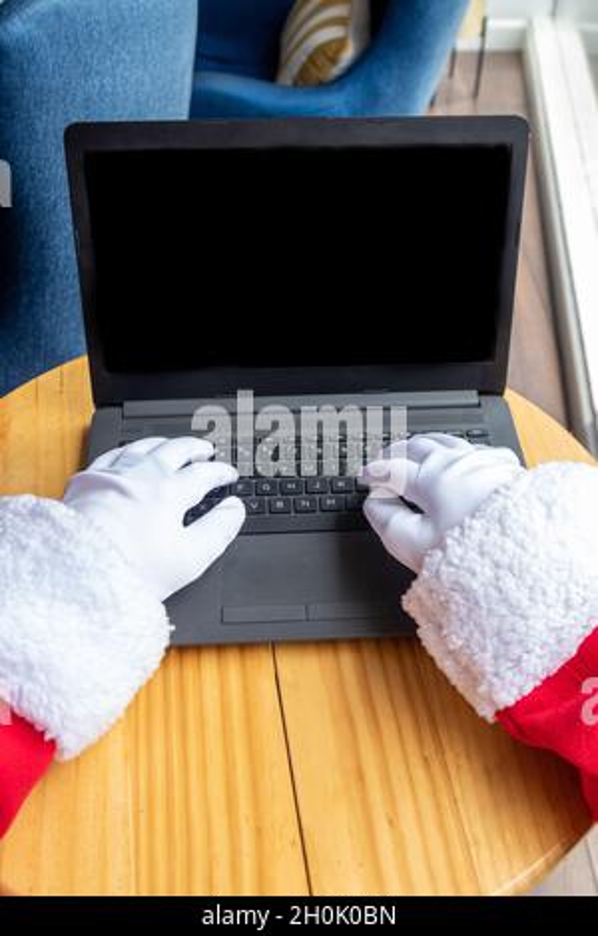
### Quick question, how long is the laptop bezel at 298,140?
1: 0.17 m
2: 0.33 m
2

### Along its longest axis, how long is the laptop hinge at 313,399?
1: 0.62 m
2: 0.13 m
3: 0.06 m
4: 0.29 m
4

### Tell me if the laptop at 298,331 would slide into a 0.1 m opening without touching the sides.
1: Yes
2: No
2

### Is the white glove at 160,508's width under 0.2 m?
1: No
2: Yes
2

